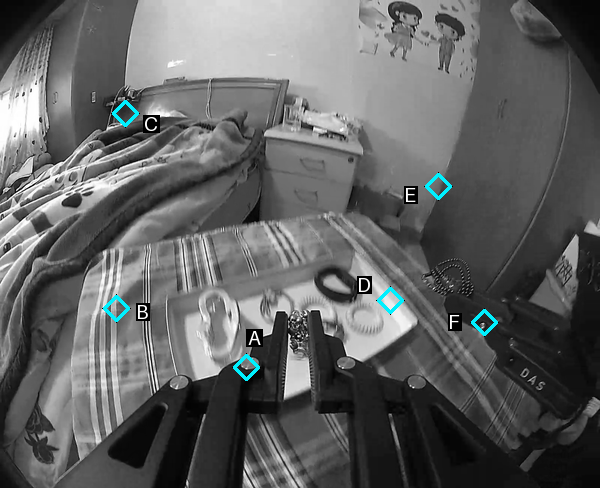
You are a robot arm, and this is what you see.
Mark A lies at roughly 3.0 inches from the camera.
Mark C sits 46.1 inches from the camera.
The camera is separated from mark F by 4.6 inches.
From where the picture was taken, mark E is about 48.2 inches away.
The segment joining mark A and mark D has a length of 10.8 inches.
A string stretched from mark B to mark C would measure 74.5 inches.
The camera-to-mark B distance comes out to 9.2 inches.
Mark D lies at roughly 12.0 inches from the camera.
